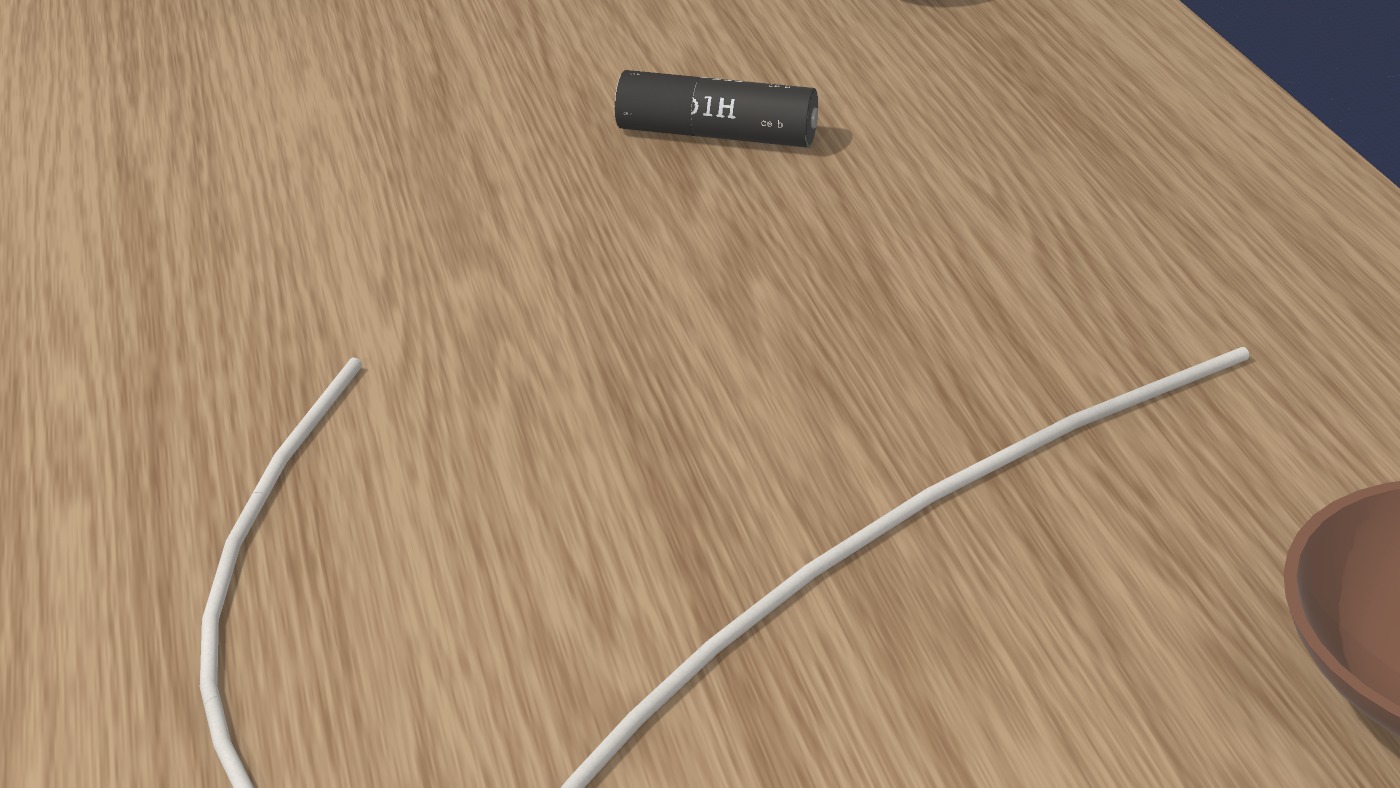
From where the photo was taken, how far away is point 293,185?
26.07 inches

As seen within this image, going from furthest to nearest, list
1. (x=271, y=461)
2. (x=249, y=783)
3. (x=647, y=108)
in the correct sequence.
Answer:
(x=647, y=108) → (x=271, y=461) → (x=249, y=783)

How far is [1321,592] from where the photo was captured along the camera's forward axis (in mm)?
462

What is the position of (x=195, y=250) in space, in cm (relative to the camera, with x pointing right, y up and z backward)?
(-16.7, 4.7, -62.9)

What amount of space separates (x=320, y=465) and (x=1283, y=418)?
0.894 feet

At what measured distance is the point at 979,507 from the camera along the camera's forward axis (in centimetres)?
51.1

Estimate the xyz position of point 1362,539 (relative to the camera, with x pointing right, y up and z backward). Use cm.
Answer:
(16.5, -3.6, -47.4)

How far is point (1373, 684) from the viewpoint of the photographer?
44.8 centimetres

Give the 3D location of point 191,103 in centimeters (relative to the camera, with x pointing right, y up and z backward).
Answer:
(-19.1, 10.9, -71.5)

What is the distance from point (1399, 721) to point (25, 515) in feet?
1.163

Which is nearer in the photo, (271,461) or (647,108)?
(271,461)

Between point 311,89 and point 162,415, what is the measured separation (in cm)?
20.7

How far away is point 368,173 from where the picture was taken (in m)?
0.668

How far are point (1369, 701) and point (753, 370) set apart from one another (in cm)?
21.1

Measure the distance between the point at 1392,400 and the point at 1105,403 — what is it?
8.3 cm

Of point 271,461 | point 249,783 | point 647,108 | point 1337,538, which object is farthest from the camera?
point 647,108

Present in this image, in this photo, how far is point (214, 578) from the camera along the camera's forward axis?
491 mm

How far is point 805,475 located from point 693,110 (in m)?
0.192

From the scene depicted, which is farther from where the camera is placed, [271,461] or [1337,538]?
[271,461]

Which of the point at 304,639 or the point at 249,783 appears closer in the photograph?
the point at 249,783

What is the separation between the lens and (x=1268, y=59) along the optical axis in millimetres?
2742

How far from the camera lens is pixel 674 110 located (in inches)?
26.43

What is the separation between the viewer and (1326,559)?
0.466 meters
